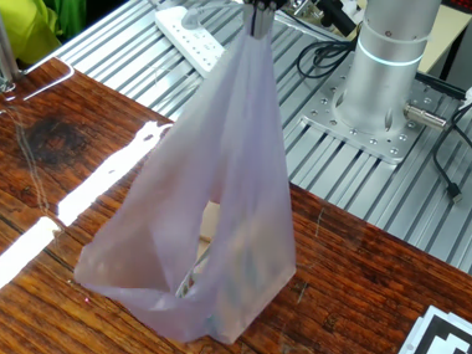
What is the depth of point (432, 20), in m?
0.970
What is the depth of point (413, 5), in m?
0.926
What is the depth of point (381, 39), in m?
0.985
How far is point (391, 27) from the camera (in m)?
0.962
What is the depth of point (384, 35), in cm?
97.7
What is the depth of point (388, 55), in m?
1.002
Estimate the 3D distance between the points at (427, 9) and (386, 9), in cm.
6.7
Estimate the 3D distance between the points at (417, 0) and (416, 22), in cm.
4.1
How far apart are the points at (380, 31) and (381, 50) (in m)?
0.034
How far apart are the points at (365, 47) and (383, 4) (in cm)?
9.1
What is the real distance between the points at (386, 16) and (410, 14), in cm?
4.0
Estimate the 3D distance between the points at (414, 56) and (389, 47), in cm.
5.3
